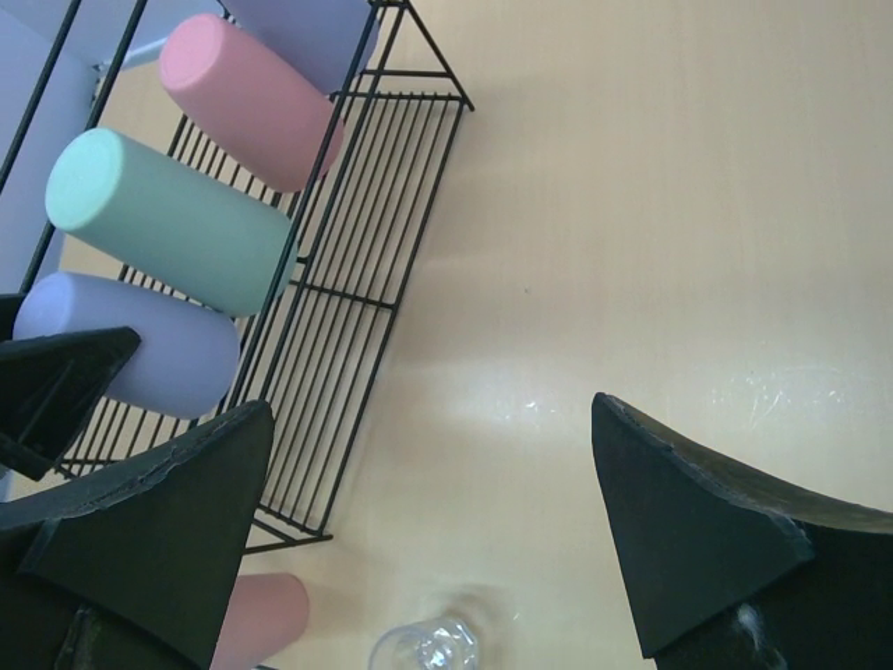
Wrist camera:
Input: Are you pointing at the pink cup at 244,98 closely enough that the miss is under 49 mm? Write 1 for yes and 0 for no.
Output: 0
